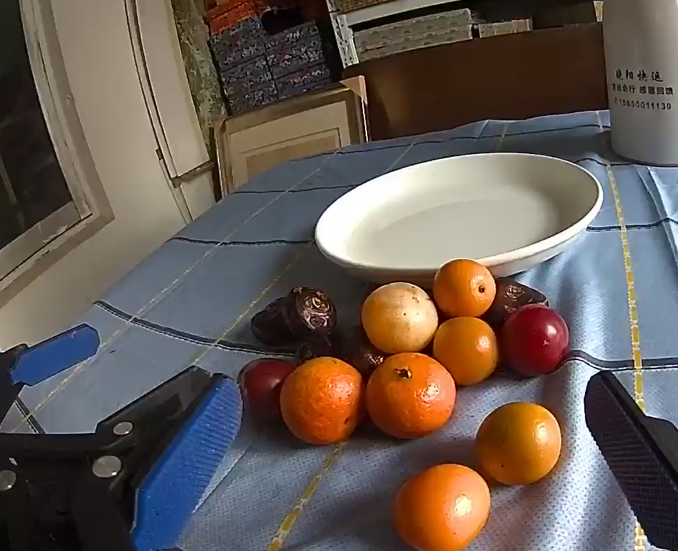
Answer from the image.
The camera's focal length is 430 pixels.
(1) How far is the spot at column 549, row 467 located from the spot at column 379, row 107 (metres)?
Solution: About 1.34 m, straight-line.
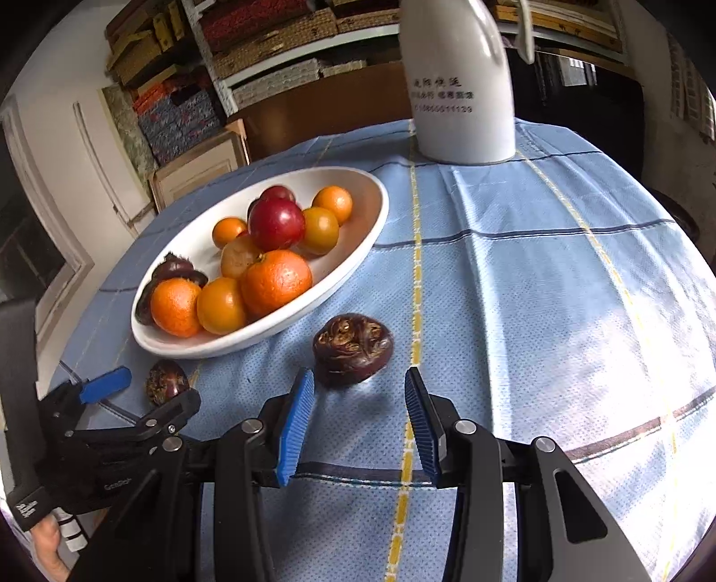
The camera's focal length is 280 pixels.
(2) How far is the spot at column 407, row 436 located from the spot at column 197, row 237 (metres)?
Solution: About 0.31 m, straight-line.
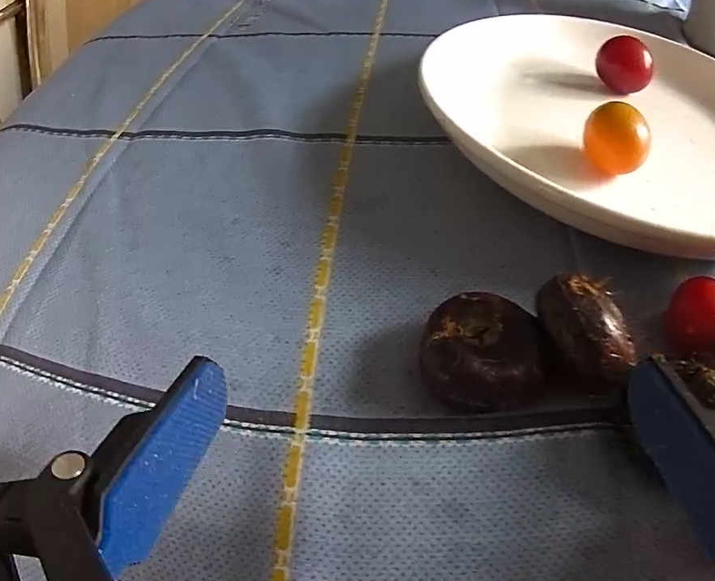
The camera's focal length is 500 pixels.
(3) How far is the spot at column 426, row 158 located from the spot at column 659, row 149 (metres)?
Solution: About 0.14 m, straight-line.
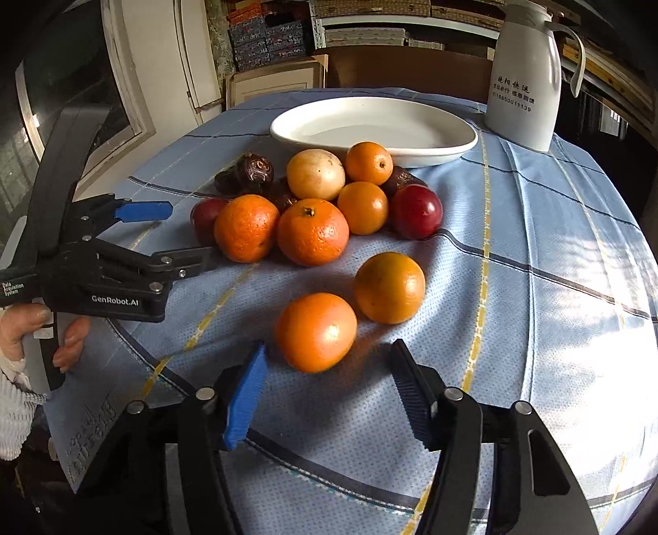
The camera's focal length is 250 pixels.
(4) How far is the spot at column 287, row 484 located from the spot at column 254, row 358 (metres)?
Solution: About 0.06 m, straight-line.
